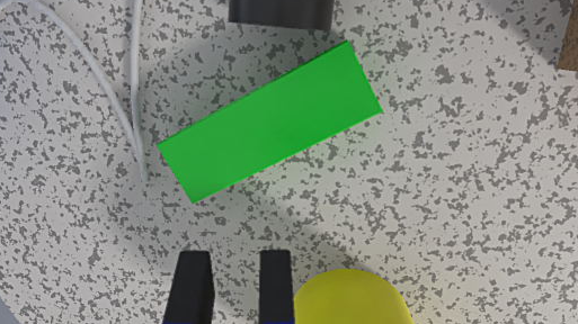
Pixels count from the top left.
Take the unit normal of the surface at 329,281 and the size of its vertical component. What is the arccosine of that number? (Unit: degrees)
roughly 86 degrees

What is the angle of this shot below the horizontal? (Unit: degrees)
roughly 72 degrees

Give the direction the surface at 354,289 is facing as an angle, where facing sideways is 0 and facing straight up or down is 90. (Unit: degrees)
roughly 4 degrees

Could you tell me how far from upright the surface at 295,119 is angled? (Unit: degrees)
roughly 90 degrees

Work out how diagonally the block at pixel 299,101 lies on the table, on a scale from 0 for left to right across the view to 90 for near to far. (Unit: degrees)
roughly 28 degrees

